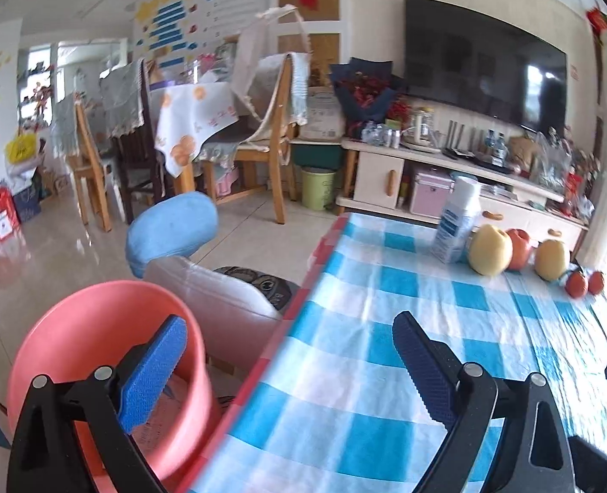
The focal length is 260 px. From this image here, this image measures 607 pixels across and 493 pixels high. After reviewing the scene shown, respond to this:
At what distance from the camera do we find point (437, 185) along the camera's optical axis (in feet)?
4.022

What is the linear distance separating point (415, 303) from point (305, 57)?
1.576 metres

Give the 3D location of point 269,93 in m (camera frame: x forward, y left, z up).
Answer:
(1.194, 0.167, 0.790)

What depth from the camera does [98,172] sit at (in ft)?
3.770

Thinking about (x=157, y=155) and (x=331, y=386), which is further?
(x=157, y=155)

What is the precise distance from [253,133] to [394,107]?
82.1 centimetres

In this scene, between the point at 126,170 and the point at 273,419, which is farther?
the point at 126,170

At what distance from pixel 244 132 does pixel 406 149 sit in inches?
34.07

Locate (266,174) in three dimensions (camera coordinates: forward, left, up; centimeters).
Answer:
(184.5, 26.8, 52.2)

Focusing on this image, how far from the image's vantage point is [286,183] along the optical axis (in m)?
1.729

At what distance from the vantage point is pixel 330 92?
1.350m

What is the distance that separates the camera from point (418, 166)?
4.259 ft

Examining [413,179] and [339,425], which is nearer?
[339,425]

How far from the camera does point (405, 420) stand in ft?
0.573

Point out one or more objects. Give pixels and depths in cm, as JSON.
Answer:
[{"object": "green pail", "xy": [317, 186], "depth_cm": 151.7}, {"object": "blue-backed chair", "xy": [170, 227], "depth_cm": 48.8}, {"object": "pink bin", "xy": [75, 328], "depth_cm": 19.6}]

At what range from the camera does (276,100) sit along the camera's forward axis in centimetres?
109.2

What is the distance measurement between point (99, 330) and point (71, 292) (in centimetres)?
109.2

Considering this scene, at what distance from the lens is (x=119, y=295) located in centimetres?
22.7
